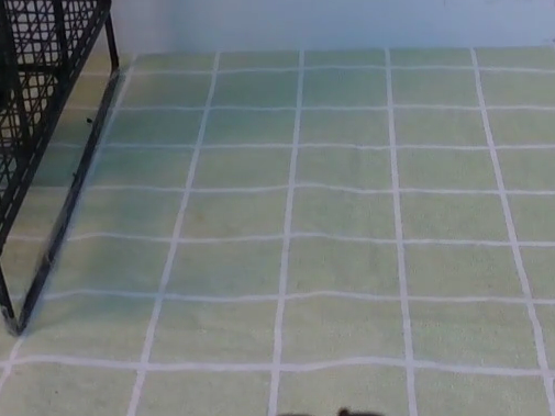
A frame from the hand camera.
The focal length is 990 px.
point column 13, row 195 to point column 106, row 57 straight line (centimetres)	20.8
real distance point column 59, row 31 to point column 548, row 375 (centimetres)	27.3
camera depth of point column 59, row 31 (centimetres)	47.4
